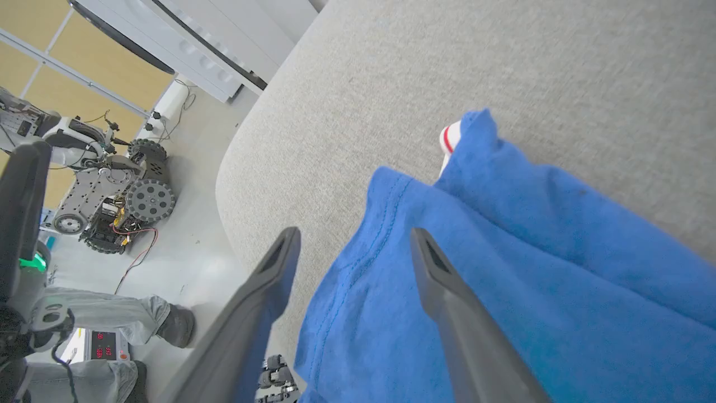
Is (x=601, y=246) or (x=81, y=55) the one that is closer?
(x=601, y=246)

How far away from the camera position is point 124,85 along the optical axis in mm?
2267

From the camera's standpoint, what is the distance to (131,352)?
47.45 inches

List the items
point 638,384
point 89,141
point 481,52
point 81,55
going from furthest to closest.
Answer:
point 81,55 → point 89,141 → point 481,52 → point 638,384

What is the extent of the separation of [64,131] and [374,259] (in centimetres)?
195.9

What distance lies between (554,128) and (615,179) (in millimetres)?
39

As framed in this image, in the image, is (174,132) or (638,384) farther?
(174,132)

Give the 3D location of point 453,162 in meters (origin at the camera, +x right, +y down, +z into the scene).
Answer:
(0.045, -0.018, 0.127)

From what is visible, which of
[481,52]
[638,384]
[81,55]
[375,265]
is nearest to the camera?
[638,384]

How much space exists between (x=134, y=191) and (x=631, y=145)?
1.854 m

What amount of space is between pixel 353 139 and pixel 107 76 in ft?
9.750

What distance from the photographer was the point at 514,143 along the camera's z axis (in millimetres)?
154

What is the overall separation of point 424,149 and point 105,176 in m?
2.056

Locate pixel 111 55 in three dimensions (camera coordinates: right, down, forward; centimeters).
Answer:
(-197.7, -117.0, 214.1)

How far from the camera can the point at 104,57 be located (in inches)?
83.51

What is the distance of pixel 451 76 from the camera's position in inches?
7.86

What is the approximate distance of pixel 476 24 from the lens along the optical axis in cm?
20.7

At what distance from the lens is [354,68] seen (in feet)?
0.904

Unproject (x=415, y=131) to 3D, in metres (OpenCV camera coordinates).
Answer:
(0.043, -0.049, 0.198)

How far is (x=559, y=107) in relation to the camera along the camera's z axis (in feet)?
0.485

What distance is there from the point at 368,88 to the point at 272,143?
144 mm

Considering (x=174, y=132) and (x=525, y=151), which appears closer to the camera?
(x=525, y=151)

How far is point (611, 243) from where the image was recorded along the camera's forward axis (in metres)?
0.098
